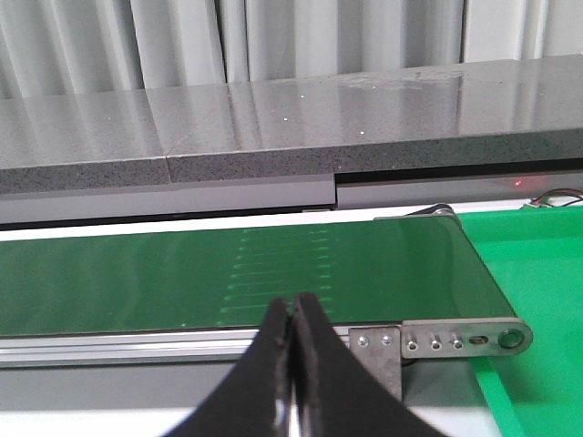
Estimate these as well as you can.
So how far away from us is the green bin @ x=537, y=274 in this picture? In cm, please. Answer: Approximately 43.2 centimetres.
Do you need to move left to be aligned with the green bin @ x=537, y=274? Answer: No
